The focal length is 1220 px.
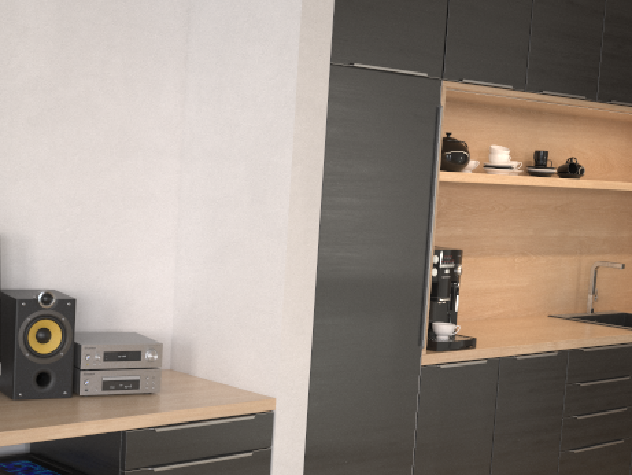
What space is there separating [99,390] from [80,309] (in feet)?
1.31

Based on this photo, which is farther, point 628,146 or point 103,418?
point 628,146

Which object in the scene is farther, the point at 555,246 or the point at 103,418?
the point at 555,246

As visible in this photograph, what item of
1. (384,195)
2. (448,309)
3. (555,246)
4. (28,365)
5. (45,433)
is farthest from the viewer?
(555,246)

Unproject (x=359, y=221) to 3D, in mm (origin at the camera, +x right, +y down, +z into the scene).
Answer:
(157, -56, 4364)

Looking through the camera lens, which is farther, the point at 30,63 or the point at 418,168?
the point at 418,168

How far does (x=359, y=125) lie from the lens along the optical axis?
432 cm

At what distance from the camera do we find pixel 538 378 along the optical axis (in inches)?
206

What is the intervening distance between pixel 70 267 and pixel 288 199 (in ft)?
2.64

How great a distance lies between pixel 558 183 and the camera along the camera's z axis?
579cm

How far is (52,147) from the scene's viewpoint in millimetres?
4140

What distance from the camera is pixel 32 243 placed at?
4.12 meters

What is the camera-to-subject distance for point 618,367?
5.69 meters

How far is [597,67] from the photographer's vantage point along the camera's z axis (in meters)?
5.32

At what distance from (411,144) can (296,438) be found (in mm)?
1164

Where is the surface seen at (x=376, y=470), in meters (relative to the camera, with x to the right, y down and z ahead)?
(0.23, 0.88, 4.56)

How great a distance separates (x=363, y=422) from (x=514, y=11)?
1.74m

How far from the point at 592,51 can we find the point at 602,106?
252 millimetres

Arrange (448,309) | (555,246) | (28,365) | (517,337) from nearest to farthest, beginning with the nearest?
1. (28,365)
2. (448,309)
3. (517,337)
4. (555,246)

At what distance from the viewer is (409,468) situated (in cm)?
469

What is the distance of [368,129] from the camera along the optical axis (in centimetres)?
435

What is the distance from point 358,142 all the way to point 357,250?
1.27 feet

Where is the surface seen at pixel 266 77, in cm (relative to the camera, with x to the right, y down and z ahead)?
(-17, -55, 419)
